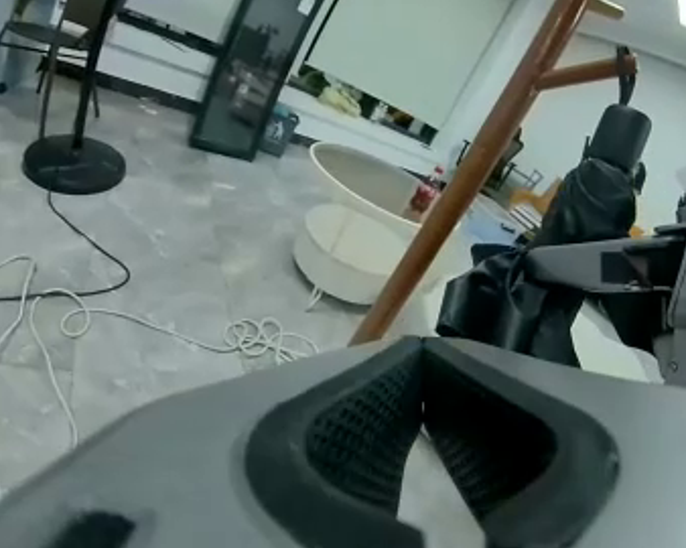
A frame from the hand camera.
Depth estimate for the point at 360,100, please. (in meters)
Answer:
2.60
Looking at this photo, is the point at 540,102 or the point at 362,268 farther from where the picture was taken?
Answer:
point at 540,102
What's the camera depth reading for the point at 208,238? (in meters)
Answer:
1.14
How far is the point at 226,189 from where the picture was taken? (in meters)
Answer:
1.44
